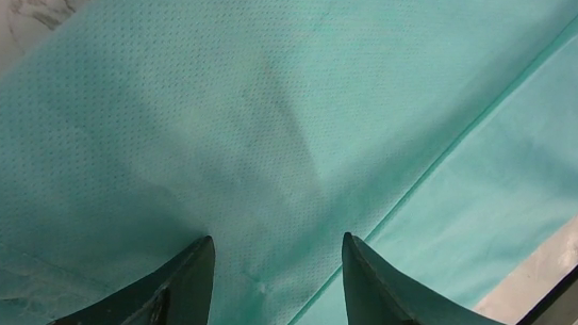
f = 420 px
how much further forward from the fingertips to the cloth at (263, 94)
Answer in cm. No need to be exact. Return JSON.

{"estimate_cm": 3}

